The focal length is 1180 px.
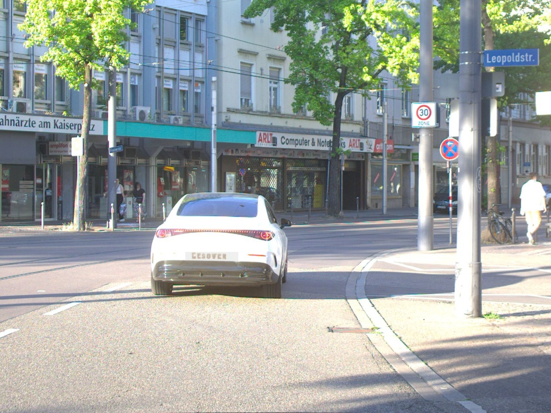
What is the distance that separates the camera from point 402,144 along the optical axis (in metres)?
66.1

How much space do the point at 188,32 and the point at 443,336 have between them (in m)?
41.6

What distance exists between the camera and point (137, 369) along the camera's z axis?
10046 millimetres

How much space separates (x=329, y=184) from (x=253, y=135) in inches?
470

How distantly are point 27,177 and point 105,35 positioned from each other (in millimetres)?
12886

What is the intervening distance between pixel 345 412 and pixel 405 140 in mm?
62966

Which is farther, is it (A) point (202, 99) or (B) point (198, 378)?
(A) point (202, 99)

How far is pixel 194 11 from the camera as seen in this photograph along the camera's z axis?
5346cm

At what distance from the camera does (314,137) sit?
2284 inches

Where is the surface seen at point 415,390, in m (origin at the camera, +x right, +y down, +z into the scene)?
(1.10, 1.43, 9.27)

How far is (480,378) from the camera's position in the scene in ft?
32.3

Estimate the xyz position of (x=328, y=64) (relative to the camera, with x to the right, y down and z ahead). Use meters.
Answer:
(2.48, -6.55, 55.02)

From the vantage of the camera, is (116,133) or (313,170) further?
(313,170)

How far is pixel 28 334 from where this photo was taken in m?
12.3

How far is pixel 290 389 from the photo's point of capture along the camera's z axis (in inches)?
359

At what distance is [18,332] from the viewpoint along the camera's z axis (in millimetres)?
12351

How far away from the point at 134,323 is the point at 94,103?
114ft

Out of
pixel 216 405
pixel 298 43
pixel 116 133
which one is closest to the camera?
pixel 216 405

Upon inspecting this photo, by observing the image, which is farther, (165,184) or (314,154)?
(314,154)

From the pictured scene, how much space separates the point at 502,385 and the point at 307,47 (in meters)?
46.3

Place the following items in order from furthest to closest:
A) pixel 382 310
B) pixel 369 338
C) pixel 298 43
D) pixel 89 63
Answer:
1. pixel 298 43
2. pixel 89 63
3. pixel 382 310
4. pixel 369 338

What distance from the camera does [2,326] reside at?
506 inches

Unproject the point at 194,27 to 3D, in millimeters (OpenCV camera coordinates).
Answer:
(-3862, -8472, 56069)
